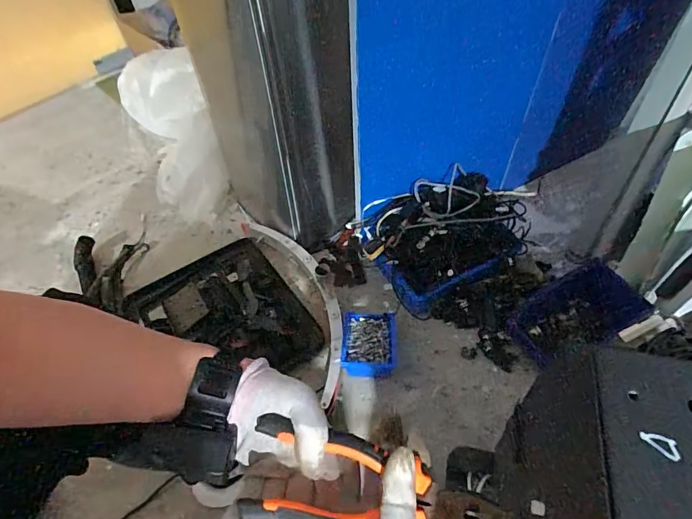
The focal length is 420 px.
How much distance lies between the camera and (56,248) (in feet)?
3.63

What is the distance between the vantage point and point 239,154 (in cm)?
115.7

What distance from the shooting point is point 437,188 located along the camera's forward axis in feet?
3.00

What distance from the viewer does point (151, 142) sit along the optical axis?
4.357ft

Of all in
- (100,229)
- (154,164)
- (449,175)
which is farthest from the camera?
(154,164)

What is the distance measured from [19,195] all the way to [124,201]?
13.52 inches

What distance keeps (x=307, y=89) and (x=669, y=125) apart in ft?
2.23

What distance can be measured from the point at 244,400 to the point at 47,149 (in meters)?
1.41

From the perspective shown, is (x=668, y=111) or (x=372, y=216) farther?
(x=372, y=216)

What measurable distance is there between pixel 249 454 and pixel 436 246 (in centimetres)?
63.6

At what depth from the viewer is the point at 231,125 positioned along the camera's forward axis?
44.73 inches

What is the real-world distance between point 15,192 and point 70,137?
0.28 m

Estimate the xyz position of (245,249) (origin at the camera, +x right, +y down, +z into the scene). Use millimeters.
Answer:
(-248, -25, 1025)

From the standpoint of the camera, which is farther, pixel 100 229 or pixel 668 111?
pixel 100 229

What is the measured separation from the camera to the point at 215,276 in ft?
3.05

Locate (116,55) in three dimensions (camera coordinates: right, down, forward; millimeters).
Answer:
(-848, -752, 1536)

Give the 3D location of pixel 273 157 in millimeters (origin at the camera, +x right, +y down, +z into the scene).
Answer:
(-190, -268, 1091)

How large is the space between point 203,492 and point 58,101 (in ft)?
4.73

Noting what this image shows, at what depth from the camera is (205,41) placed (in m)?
1.01

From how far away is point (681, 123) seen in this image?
25.59 inches

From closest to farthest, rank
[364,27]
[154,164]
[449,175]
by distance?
[364,27]
[449,175]
[154,164]

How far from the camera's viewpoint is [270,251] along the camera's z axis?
40.81 inches

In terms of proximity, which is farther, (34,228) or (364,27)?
(34,228)
